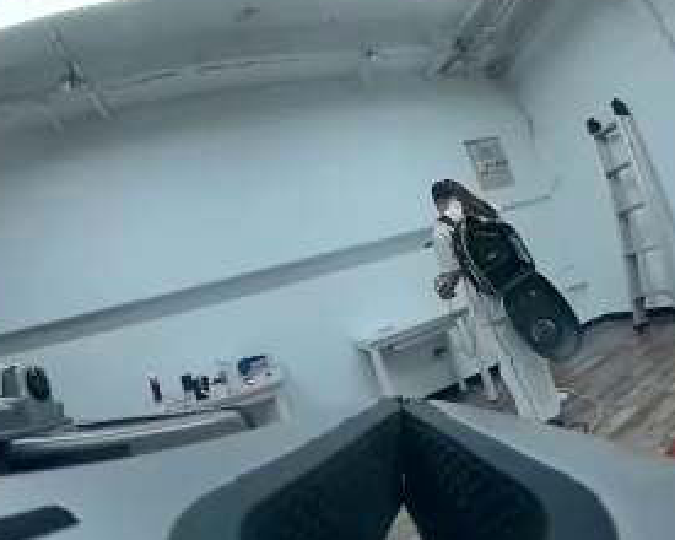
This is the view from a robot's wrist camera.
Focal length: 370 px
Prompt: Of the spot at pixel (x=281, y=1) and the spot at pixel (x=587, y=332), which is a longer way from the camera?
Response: spot at pixel (x=587, y=332)

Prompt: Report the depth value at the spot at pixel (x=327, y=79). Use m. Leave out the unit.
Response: 3.36

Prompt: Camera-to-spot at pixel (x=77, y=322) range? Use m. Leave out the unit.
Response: 2.77

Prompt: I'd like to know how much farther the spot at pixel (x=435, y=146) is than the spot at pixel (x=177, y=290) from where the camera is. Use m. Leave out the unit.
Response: 0.55

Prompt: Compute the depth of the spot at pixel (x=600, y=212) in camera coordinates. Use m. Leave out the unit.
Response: 3.07

